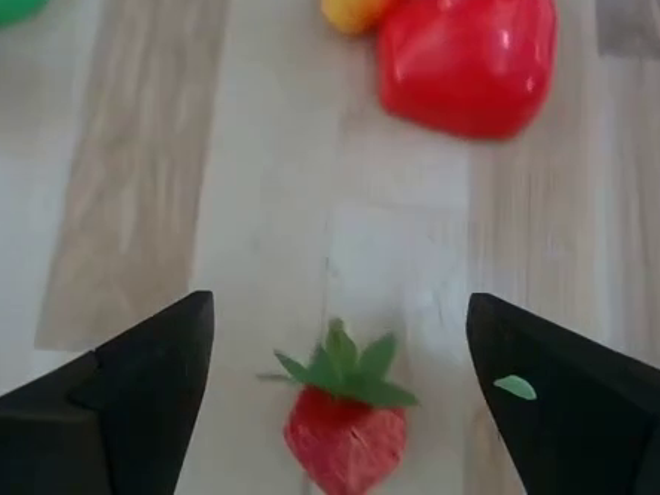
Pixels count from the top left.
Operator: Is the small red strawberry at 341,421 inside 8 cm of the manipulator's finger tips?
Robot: Yes.
